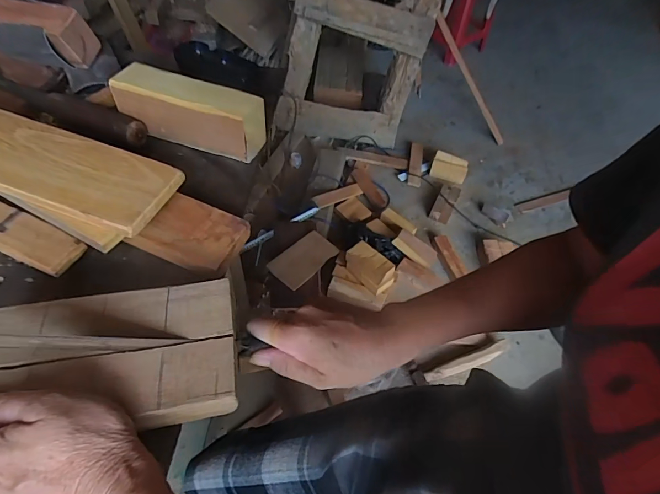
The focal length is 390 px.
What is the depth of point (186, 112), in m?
0.44
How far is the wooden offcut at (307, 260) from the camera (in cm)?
120.2
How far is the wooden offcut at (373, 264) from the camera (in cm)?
117.9
